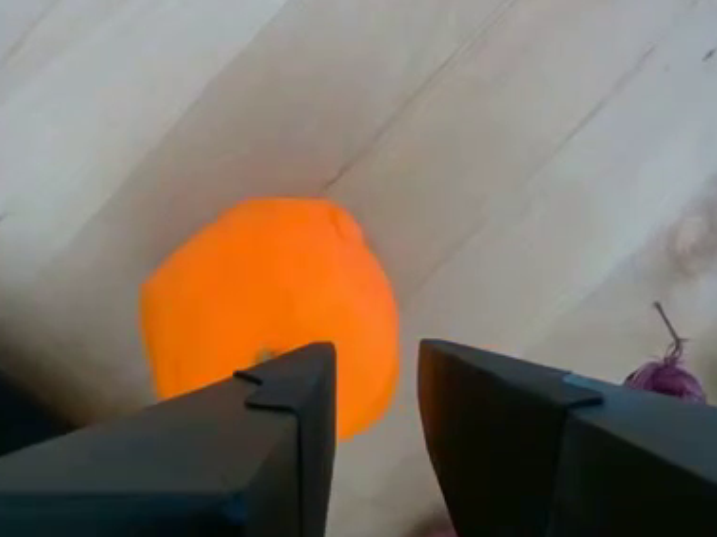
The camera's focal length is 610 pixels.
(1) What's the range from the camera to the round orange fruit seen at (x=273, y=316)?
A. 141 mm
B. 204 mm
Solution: A
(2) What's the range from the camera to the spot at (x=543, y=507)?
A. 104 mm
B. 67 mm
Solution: B
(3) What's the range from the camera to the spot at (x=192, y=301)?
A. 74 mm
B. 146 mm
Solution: B
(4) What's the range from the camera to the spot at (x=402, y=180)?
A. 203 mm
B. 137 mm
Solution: A
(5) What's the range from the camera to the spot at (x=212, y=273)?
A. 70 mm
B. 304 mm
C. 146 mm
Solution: C
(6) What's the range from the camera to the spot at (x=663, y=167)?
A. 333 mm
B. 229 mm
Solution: B
